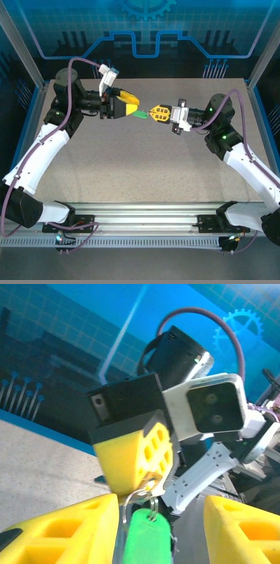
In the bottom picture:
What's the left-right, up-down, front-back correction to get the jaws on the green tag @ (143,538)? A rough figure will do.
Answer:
In the end effector's own frame, reaching the green tag @ (143,538) takes a move of 1 cm left, 3 cm down and 1 cm forward.
